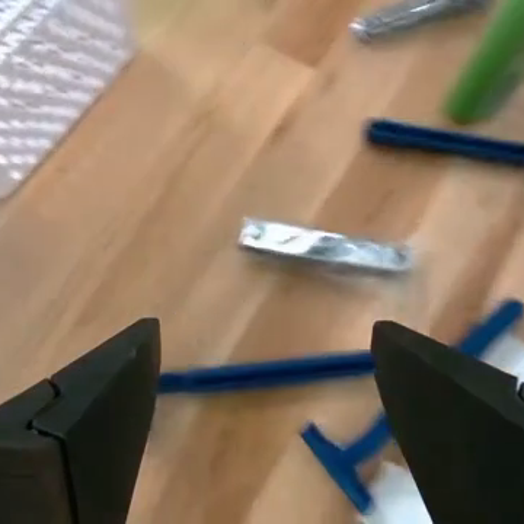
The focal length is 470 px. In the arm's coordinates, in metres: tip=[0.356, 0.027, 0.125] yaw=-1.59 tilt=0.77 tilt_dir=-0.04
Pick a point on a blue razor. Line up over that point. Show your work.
Blue razor: at (264, 374)
Where the gripper would land: (244, 410)
Offset right in the image ≈ 0.009 m
Offset up in the image ≈ 0.014 m
Image right, in the arm's axes = (cos(yaw), sin(yaw)) = (cos(-1.59), sin(-1.59)) = (-0.019, -1.000)
Image up, in the arm's axes = (-sin(yaw), cos(yaw)) = (1.000, -0.019)
Move = offset right · image right + offset up · image up = 0.009 · (-0.019, -1.000) + 0.014 · (1.000, -0.019) = (0.014, -0.009) m
Goal = tip + move = (0.356, 0.027) + (0.014, -0.009) = (0.370, 0.018) m
Distance to move = √(0.014² + (-0.009)²) = 0.017 m
Already lined up (within 0.02 m)? 0.017 < 0.02, so yes
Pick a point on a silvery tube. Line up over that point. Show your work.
Silvery tube: at (325, 249)
Where the gripper would land: (244, 410)
Offset right in the image ≈ 0.039 m
Offset up in the image ≈ 0.069 m
Image right, in the arm's axes = (cos(yaw), sin(yaw)) = (cos(-1.59), sin(-1.59)) = (-0.019, -1.000)
Image up, in the arm's axes = (-sin(yaw), cos(yaw)) = (1.000, -0.019)
Move = offset right · image right + offset up · image up = 0.039 · (-0.019, -1.000) + 0.069 · (1.000, -0.019) = (0.068, -0.040) m
Goal = tip + move = (0.356, 0.027) + (0.068, -0.040) = (0.424, -0.013) m
Distance to move = √(0.068² + (-0.040)²) = 0.079 m
Already lined up (within 0.02 m)? 0.079 ≥ 0.02, so no
